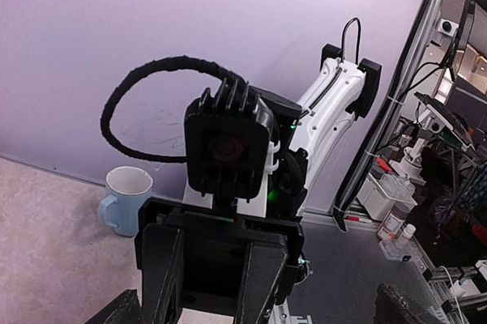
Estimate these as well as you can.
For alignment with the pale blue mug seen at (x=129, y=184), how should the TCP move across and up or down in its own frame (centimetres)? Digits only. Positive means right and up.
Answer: [-22.3, -15.2]
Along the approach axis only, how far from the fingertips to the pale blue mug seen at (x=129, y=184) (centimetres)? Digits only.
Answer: 35.0
